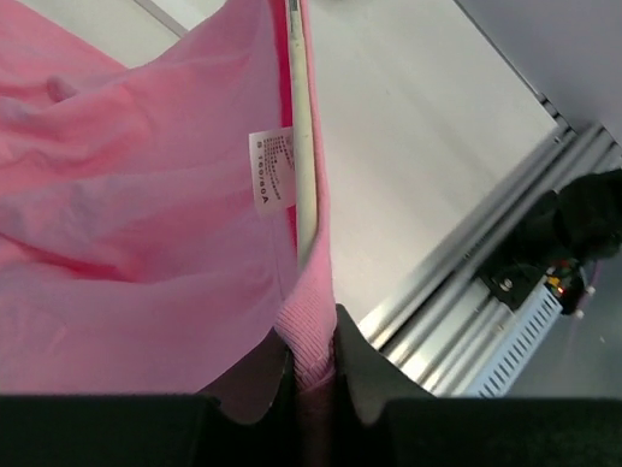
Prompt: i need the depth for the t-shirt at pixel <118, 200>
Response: It's 38.2cm away.

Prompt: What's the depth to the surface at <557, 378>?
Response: I'd estimate 54.8cm.

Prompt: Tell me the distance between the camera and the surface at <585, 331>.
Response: The depth is 59.0cm.

